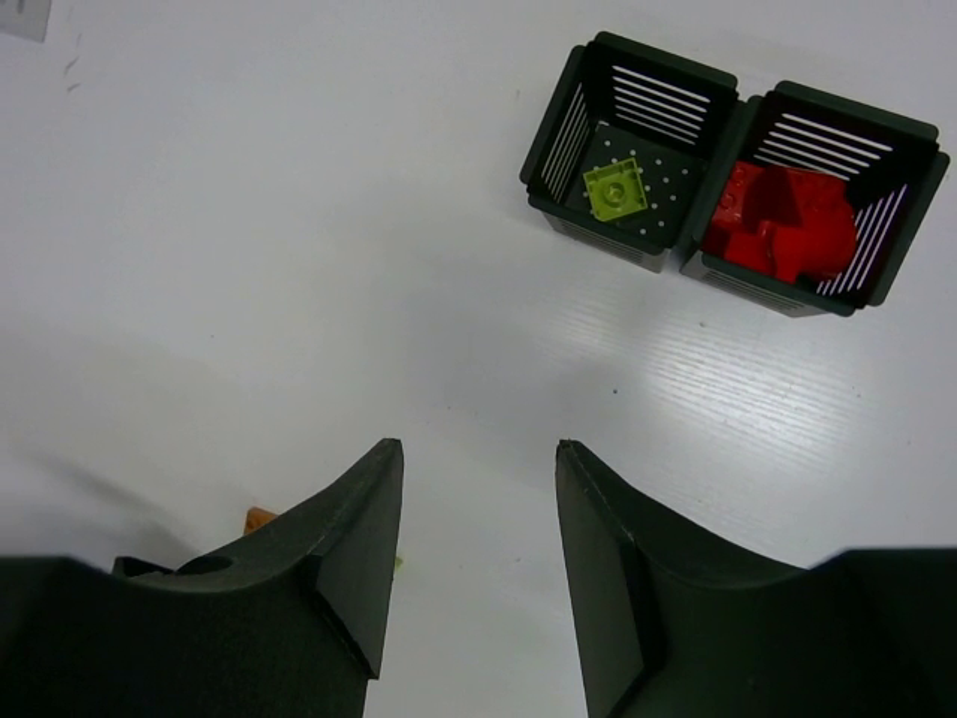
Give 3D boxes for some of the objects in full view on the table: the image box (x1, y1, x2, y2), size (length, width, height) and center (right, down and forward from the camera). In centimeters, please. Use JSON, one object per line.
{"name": "dark green plastic basket", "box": [682, 82, 950, 317], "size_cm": [8.9, 8.7, 10.7], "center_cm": [15.8, -7.2, 30.3]}

